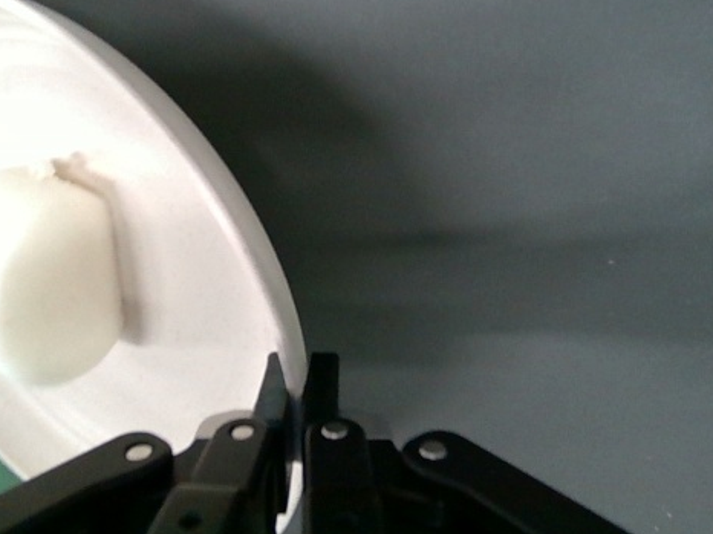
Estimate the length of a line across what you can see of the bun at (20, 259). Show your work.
True size ≈ 6.1 cm
Opposite edges: (7, 171), (39, 385)
Apparent size = √((39 - 7)² + (385 - 171)²) = 216 px
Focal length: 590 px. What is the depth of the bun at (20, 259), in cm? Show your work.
Depth = focal length × true size / apparent size = 590 × 6.1 / 216 = 16.7 cm
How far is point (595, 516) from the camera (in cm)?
9.3
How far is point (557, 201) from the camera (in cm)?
16.1
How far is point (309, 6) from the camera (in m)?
0.148
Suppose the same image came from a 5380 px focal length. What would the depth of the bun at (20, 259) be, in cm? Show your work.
Depth = focal length × true size / apparent size = 5380 × 6.1 / 216 = 151.9 cm
